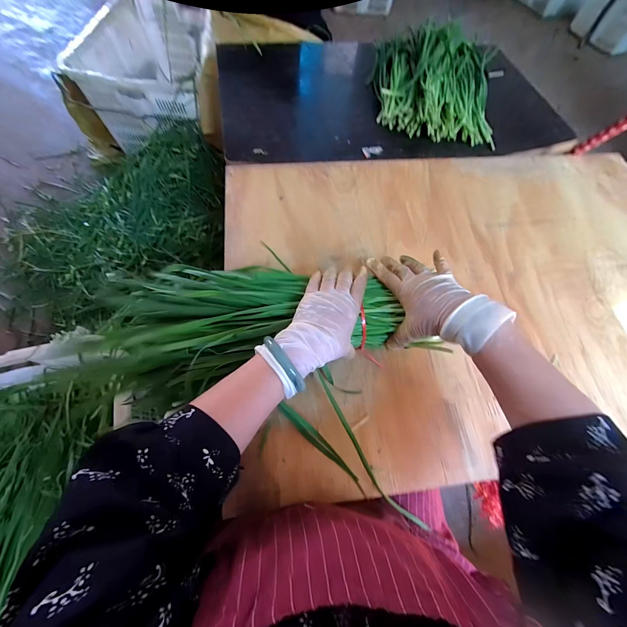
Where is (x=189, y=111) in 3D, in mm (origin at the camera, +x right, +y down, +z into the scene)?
(-441, -719, 990)

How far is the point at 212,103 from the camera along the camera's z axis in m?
0.90

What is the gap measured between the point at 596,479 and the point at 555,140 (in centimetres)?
87.5

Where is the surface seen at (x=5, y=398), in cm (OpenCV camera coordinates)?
(-69.5, 19.1, 62.7)

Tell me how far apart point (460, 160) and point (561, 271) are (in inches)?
12.08

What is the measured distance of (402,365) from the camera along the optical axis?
426 millimetres

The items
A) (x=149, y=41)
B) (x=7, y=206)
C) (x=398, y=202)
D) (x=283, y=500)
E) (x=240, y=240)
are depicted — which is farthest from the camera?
(x=149, y=41)

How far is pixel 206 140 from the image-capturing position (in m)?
0.95

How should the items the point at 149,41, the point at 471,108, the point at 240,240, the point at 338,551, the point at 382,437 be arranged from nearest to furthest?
the point at 338,551
the point at 382,437
the point at 240,240
the point at 471,108
the point at 149,41

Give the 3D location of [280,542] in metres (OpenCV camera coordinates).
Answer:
(-0.026, 0.180, 0.218)

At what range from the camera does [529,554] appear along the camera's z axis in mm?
212

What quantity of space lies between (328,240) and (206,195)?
662mm

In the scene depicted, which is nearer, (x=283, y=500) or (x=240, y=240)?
(x=283, y=500)

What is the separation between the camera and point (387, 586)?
0.18 meters

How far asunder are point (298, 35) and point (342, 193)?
0.93m

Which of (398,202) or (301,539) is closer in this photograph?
(301,539)

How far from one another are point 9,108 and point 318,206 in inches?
81.42

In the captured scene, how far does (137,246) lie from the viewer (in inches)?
35.88

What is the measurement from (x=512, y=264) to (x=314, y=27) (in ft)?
3.85

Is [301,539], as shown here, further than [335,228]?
No

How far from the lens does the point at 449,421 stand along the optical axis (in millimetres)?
399

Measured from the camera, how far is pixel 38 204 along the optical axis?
1146 millimetres

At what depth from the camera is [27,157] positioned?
50.38 inches
